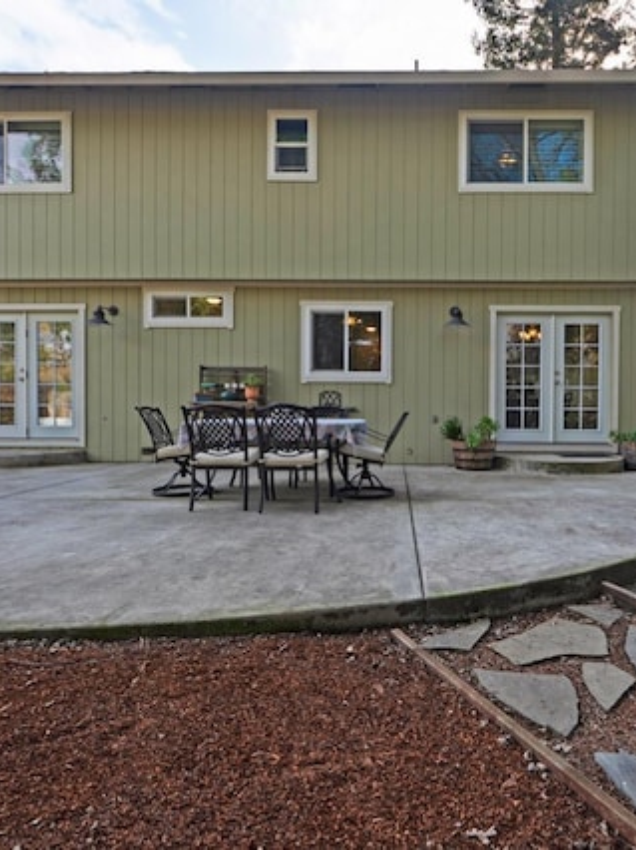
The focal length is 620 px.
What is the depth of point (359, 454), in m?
4.926
